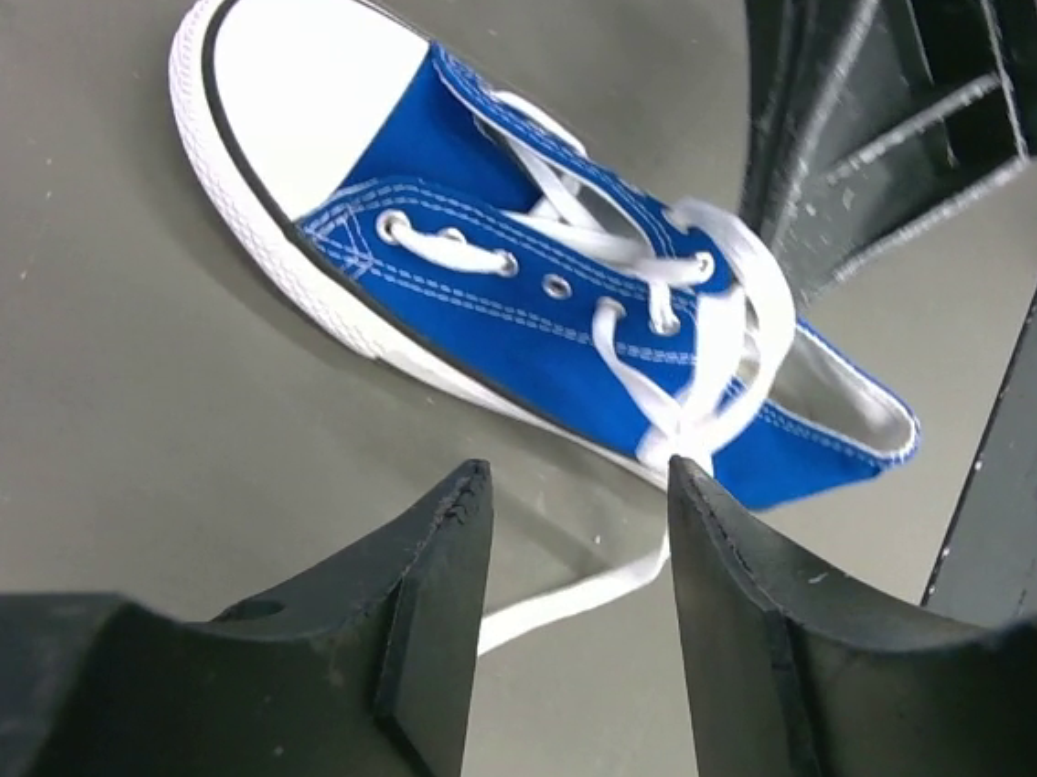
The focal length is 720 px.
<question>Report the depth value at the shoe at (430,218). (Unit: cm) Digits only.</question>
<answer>20.3</answer>
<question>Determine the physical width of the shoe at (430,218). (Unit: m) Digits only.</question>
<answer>0.081</answer>
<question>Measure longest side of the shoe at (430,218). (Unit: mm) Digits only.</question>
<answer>244</answer>
